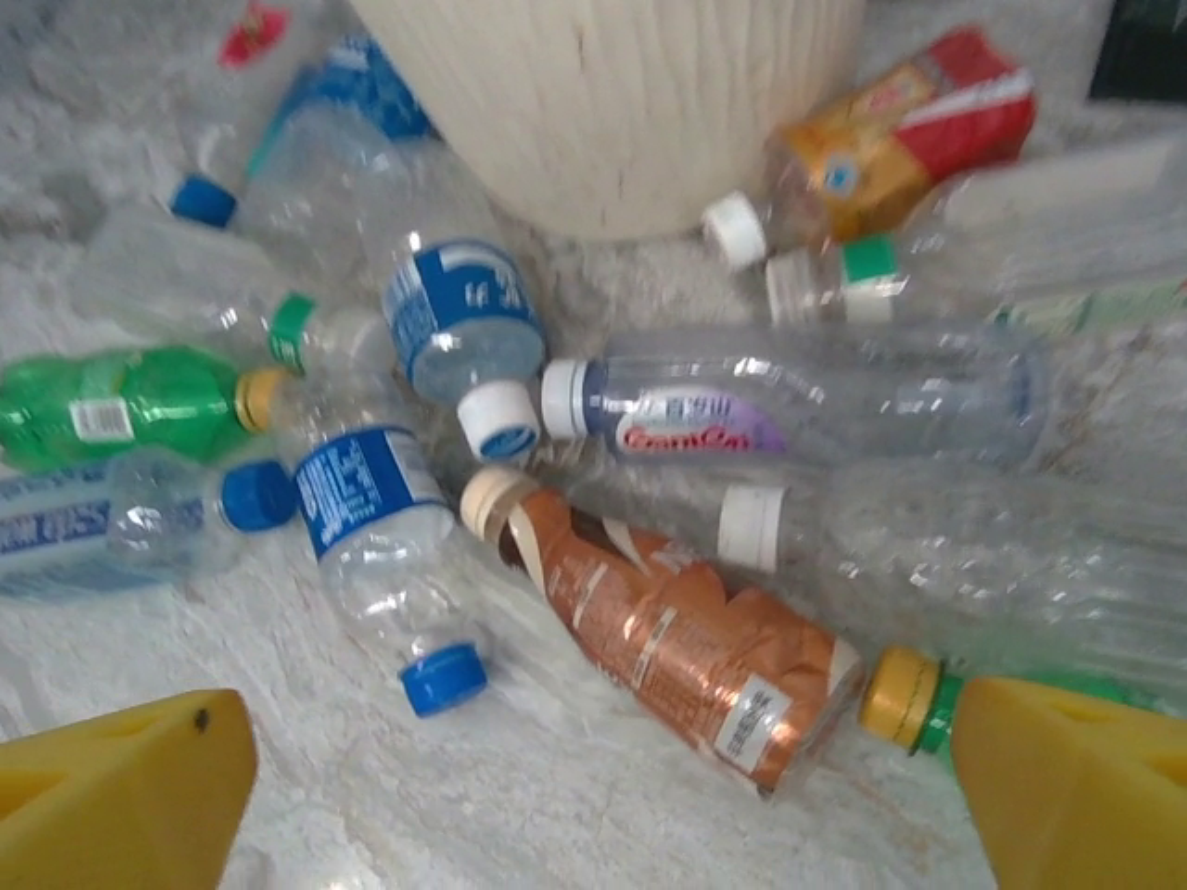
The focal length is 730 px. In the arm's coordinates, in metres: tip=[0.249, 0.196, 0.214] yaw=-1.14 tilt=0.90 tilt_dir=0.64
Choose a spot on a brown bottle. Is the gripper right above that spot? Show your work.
Brown bottle: at (677, 640)
Where the gripper would land: (726, 751)
Gap right in the picture ≈ -0.013 m
Gap up in the picture ≈ 0.032 m
Picture right, in the arm's axes = (cos(yaw), sin(yaw)) = (cos(-1.14), sin(-1.14)) = (0.418, -0.909)
Picture up, in the arm's axes = (-sin(yaw), cos(yaw)) = (0.909, 0.418)
Move = gap right × picture right + gap up × picture up = -0.013 × (0.418, -0.909) + 0.032 × (0.909, 0.418) = (0.024, 0.025) m
Target = tip + move = (0.249, 0.196) + (0.024, 0.025) = (0.273, 0.221) m
Length of the move = √(0.024² + 0.025²) = 0.035 m
Lined up (within 0.02 m)? 0.035 ≥ 0.02, so no
